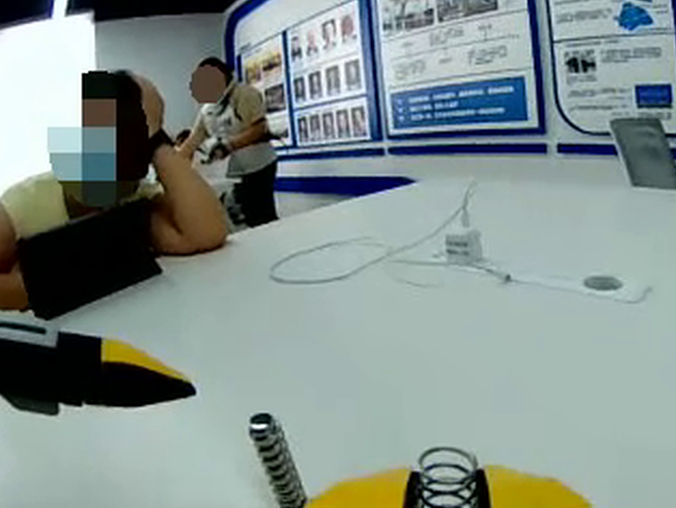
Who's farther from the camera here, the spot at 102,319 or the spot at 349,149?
The spot at 349,149

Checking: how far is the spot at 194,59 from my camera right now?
About 14.5 feet

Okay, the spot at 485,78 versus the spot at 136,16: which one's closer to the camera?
The spot at 485,78

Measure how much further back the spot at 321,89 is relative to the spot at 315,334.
About 10.0 feet

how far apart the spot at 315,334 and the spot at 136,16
About 15.9 feet

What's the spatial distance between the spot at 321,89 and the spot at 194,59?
About 6.3 feet

